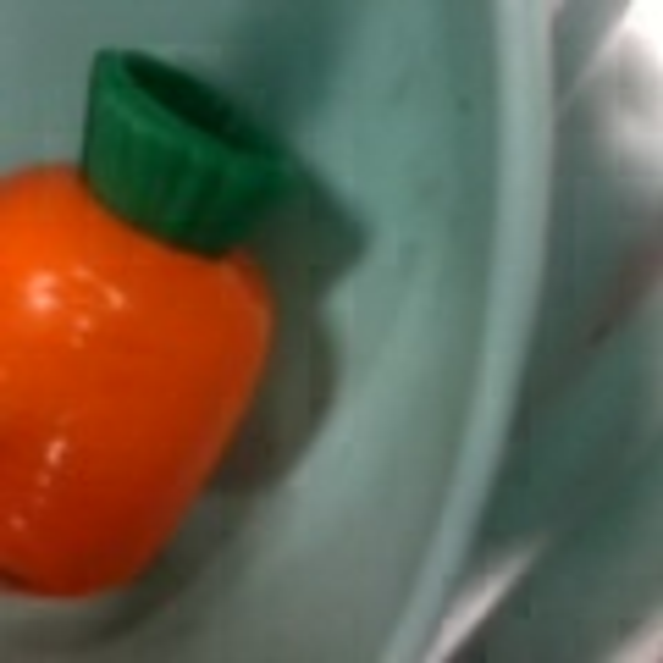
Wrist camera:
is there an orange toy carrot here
Yes.
